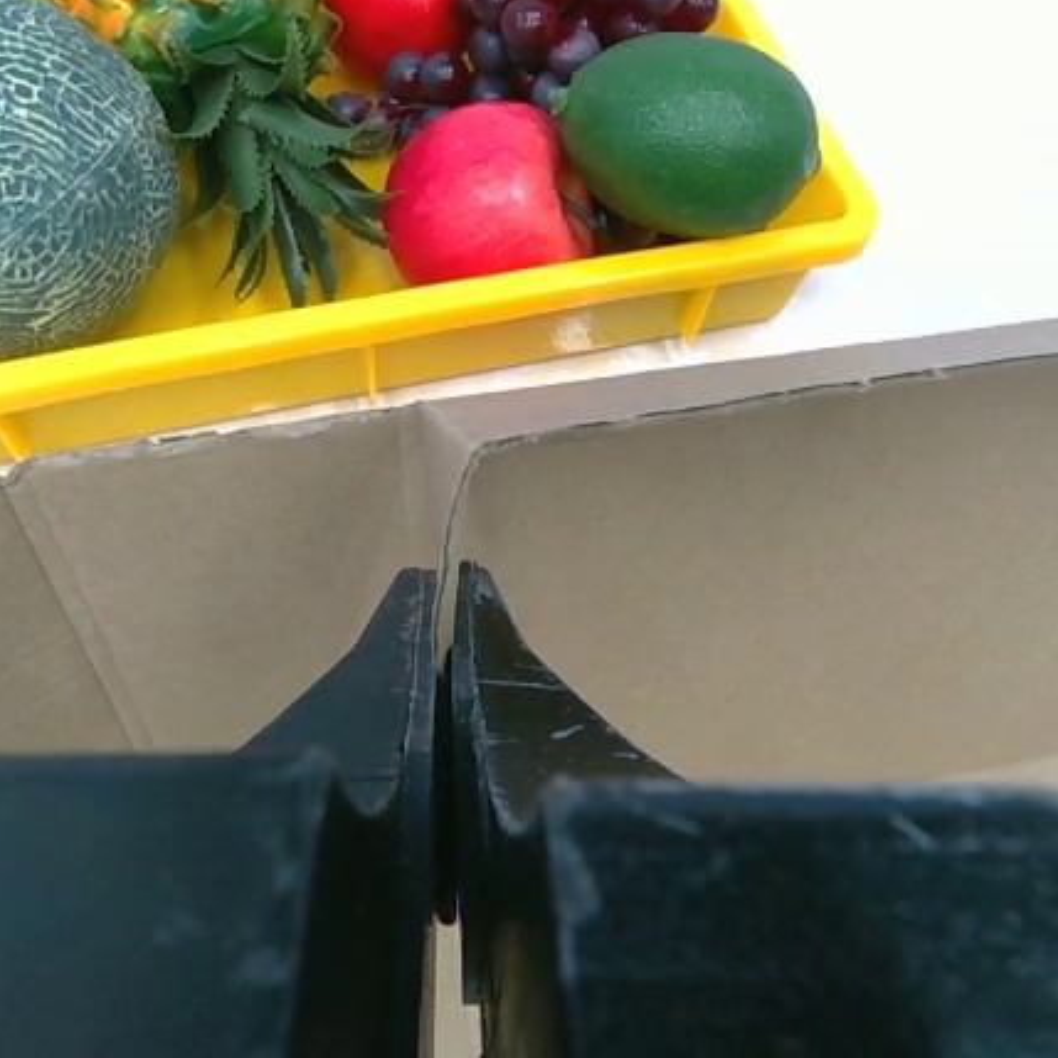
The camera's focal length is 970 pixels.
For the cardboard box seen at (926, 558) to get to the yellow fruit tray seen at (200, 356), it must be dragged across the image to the left.
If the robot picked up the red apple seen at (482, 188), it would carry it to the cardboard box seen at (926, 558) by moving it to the right in the frame.
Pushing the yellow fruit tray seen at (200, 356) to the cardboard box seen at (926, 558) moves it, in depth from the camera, closer
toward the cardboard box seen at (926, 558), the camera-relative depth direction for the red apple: closer
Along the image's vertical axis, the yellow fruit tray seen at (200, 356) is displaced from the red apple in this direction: down.
